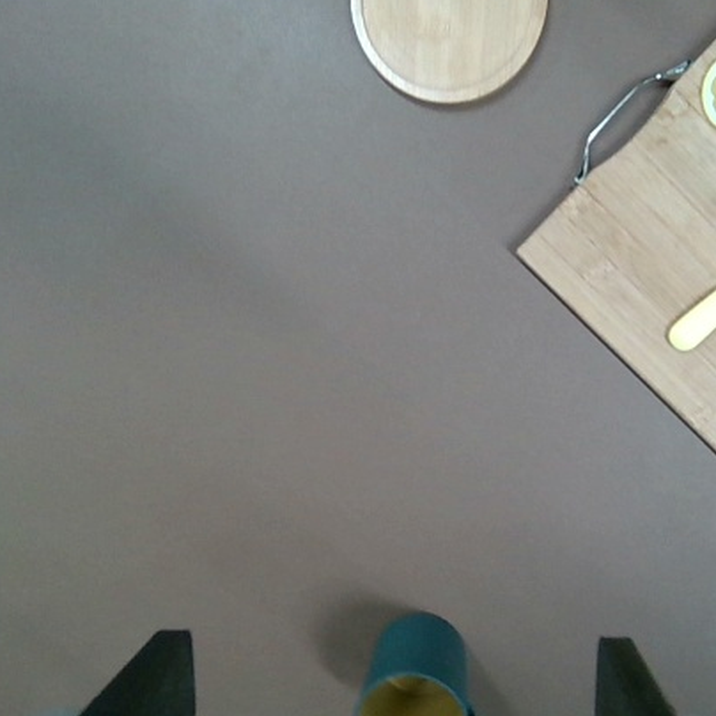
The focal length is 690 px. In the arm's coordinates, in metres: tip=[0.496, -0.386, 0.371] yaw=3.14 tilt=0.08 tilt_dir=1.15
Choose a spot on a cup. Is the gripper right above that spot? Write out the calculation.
Cup: pixel (419, 695)
Going straight down, the gripper lands at: (442, 414)
Error right in the picture ~ -0.024 m
Error up in the picture ~ -0.230 m
Picture right, in the arm's axes = (cos(yaw), sin(yaw)) = (cos(3.14), sin(3.14)) = (-1.000, 0.002)
Picture up, in the arm's axes = (-sin(yaw), cos(yaw)) = (-0.002, -1.000)
Move = error right * picture right + error up * picture up = -0.024 * (-1.000, 0.002) + (-0.230) * (-0.002, -1.000) = (0.024, 0.230) m
New position = tip + move = (0.496, -0.386) + (0.024, 0.230) = (0.520, -0.156) m
Length of the move = sqrt(0.024**2 + 0.230**2) = 0.231 m
Lined up (within 0.02 m)? 0.231 >= 0.02, so no
